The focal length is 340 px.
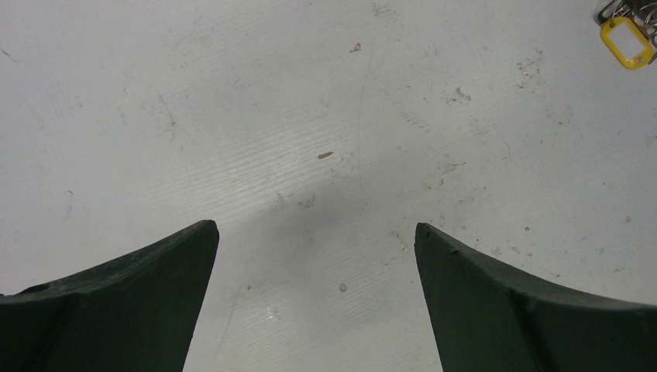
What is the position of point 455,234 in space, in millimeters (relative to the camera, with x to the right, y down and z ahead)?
(109, 37, 283)

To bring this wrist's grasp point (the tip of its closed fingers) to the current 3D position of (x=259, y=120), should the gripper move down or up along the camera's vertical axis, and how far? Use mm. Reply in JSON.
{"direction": "up", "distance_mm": 73}

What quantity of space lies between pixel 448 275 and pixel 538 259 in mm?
234

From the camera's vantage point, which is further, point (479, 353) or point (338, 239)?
point (338, 239)

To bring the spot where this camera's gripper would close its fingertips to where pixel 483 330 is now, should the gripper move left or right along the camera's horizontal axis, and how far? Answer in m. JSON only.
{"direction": "right", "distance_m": 0.044}

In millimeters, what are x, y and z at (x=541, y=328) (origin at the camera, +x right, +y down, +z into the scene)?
(39, 25, 60)

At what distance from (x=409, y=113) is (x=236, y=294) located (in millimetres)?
205

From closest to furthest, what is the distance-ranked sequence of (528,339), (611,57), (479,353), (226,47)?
(528,339) < (479,353) < (226,47) < (611,57)

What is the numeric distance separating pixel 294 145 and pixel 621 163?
28.8 cm

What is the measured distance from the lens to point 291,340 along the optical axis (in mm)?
274

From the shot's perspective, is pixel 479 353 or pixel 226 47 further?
pixel 226 47

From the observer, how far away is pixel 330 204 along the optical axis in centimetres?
27.5

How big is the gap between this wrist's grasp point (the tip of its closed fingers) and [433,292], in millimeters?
56

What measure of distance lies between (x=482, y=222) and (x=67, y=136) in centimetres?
34.4

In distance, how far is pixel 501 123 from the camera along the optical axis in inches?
11.22

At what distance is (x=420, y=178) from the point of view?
280 mm

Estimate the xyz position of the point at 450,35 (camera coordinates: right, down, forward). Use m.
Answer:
(0.105, -0.131, 0.282)

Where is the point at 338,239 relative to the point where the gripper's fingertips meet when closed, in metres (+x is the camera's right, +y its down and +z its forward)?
(0.015, 0.024, 0.127)

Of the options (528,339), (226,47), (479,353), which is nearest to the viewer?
(528,339)

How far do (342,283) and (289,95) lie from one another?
159 millimetres

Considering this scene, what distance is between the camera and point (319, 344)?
0.276 meters

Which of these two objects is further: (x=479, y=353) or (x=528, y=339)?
(x=479, y=353)

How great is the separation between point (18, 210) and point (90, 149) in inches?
2.85

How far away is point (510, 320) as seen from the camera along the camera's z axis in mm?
70

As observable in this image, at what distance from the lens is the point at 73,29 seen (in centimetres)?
26.0

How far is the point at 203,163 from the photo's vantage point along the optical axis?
10.55 inches

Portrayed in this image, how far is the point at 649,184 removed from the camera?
0.967ft
